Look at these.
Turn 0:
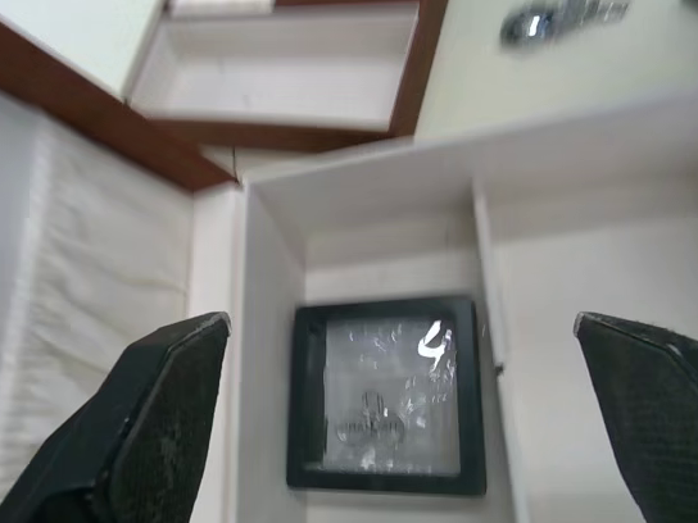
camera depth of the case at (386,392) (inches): 7
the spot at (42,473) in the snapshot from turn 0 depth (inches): 2
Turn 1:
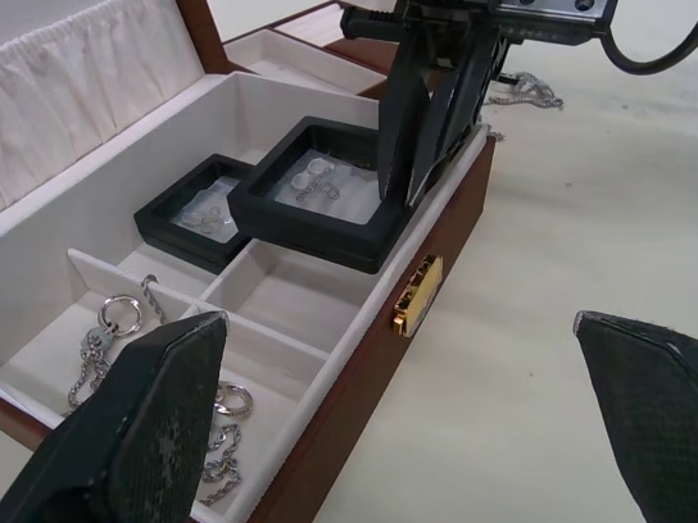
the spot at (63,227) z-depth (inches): 10
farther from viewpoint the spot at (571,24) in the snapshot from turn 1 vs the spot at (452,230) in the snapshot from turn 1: spot at (452,230) in the snapshot from turn 1
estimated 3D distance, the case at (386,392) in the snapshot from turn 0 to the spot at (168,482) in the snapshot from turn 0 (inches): 5
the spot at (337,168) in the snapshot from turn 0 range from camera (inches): 7
